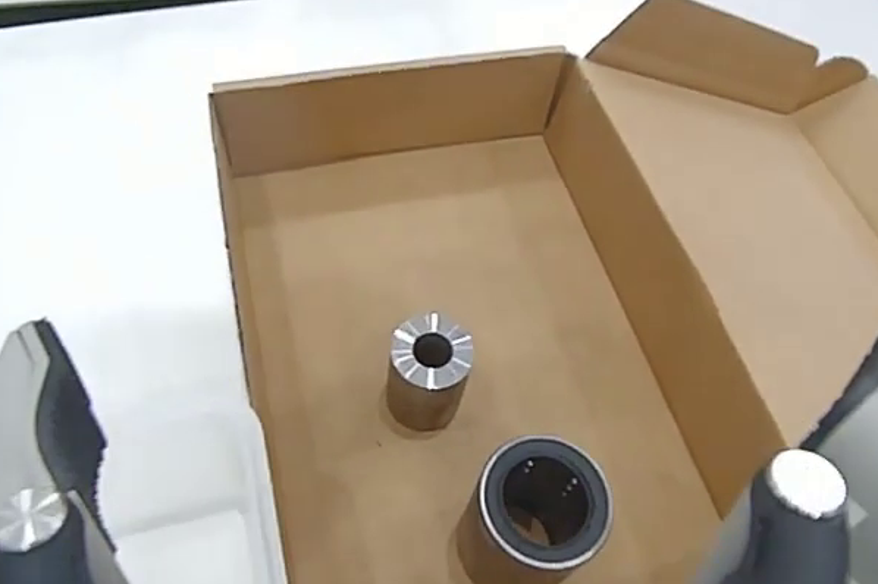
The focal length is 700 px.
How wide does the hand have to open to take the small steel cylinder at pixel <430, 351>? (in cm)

Approximately 3.5cm.

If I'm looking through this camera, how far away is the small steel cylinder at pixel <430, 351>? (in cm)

Maybe 32.2cm.

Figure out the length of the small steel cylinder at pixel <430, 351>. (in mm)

Best guess, 58mm.

